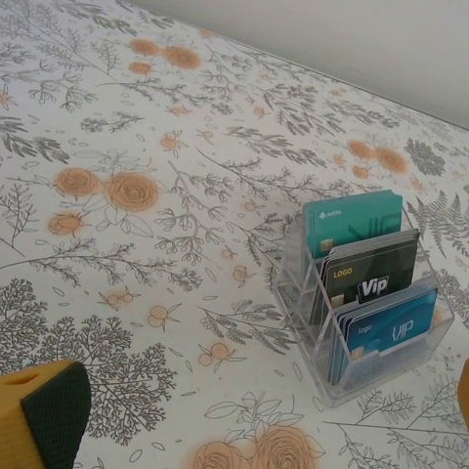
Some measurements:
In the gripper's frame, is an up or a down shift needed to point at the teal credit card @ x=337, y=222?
down
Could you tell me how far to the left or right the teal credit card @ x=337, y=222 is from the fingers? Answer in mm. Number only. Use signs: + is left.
-47
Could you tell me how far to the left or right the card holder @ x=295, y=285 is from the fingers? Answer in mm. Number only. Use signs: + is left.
-18
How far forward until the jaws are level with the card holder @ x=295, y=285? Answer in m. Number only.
0.158
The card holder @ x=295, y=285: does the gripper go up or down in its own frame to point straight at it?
down
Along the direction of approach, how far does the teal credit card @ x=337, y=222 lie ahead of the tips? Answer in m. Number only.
0.177
